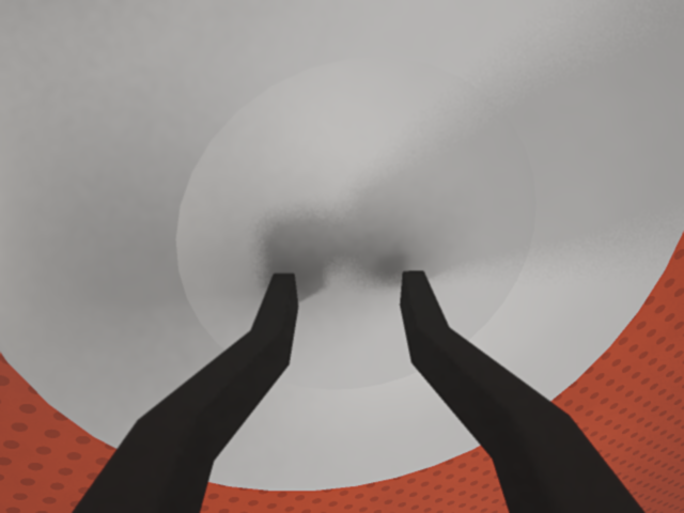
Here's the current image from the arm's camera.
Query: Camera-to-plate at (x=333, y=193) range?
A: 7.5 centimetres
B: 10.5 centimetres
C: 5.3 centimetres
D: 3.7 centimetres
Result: B
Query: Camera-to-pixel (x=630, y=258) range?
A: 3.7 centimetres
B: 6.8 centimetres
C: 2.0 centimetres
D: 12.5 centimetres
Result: D
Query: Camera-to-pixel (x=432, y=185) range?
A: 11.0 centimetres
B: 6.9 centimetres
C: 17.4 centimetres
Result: A
